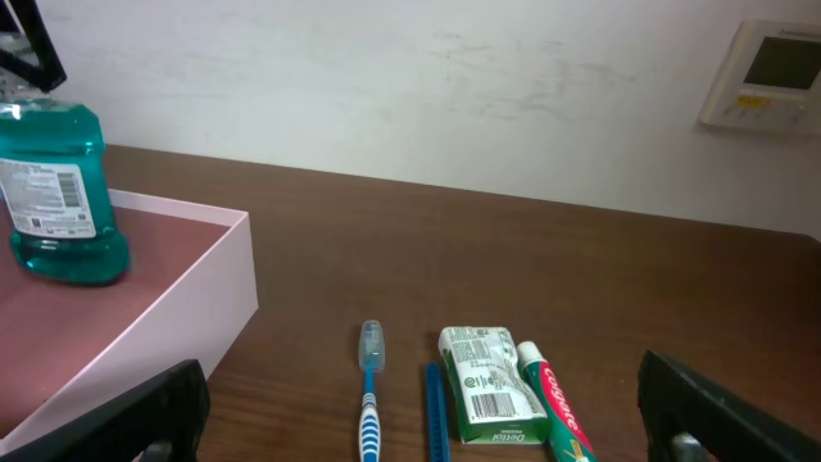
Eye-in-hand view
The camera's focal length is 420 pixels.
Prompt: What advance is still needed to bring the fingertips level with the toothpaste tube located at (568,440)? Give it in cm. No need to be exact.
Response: 11 cm

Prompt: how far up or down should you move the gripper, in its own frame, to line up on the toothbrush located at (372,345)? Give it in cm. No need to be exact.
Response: down: 13 cm

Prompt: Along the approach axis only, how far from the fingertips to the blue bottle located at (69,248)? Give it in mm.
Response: 199 mm

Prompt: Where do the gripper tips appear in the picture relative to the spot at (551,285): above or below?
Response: below

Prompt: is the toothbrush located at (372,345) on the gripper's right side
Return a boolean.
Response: false

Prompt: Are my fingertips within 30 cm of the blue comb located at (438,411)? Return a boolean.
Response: true

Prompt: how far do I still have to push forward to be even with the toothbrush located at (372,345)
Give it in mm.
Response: 169 mm

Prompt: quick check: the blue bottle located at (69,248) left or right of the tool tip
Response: left

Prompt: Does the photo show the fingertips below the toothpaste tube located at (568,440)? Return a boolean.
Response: false

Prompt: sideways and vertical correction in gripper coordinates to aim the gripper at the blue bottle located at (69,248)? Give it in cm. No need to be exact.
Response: left: 25 cm, then down: 7 cm

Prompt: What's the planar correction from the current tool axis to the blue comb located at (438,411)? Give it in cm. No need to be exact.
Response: right: 2 cm, then down: 15 cm

